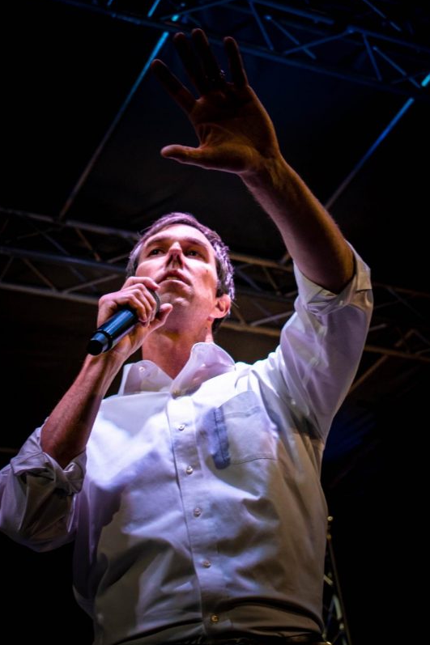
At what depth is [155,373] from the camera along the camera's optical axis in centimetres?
180

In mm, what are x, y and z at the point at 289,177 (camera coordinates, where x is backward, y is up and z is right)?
(-1419, 337, 173)

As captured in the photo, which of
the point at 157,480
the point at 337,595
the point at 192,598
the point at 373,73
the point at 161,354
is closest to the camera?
the point at 192,598

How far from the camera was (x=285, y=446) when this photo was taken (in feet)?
4.93

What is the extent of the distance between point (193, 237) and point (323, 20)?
2.09 m

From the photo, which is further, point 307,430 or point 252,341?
point 252,341

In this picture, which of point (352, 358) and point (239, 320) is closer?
point (352, 358)

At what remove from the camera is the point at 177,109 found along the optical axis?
395 centimetres

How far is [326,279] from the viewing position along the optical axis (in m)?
1.45

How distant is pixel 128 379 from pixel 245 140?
79 cm

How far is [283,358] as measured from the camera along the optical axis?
63.3 inches

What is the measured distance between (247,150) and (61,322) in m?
3.95

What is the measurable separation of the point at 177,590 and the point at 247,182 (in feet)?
3.00

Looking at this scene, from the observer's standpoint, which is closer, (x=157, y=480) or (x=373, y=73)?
(x=157, y=480)

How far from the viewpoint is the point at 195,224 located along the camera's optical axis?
251 centimetres

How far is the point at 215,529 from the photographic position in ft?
4.28

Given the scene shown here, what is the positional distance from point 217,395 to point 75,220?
3243 mm

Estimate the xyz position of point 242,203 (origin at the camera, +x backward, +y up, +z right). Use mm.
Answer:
(-4475, 874, 202)

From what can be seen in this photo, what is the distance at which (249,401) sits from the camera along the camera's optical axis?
158 cm

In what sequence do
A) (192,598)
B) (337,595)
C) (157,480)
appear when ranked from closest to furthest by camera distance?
(192,598), (157,480), (337,595)

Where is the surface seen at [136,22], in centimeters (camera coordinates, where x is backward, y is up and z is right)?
(-336, 165, -43)

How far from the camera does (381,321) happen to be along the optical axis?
526cm

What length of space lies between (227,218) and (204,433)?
3.27 meters
